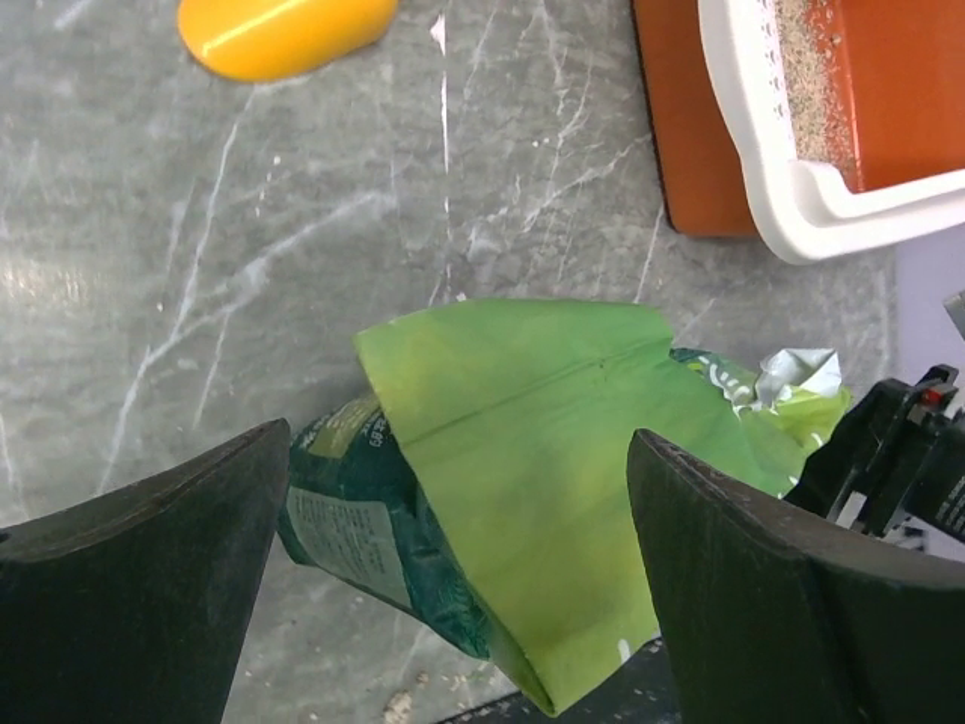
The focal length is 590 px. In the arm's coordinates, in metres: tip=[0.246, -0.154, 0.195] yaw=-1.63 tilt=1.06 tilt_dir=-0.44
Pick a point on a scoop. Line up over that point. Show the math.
Scoop: pixel (243, 38)
Where the gripper would land: (411, 431)
Gap right in the image ~ -0.025 m
Gap up in the image ~ 0.183 m
Image right, in the arm's axes = (cos(yaw), sin(yaw)) = (cos(-1.63), sin(-1.63)) = (-0.059, -0.998)
Image up, in the arm's axes = (-sin(yaw), cos(yaw)) = (0.998, -0.059)
Move = gap right * image right + gap up * image up = -0.025 * (-0.059, -0.998) + 0.183 * (0.998, -0.059) = (0.184, 0.014) m
New position = tip + move = (0.246, -0.154) + (0.184, 0.014) = (0.430, -0.140) m
Distance to move = sqrt(0.184**2 + 0.014**2) = 0.185 m
Lined up before the move (within 0.02 m)? 0.185 >= 0.02, so no
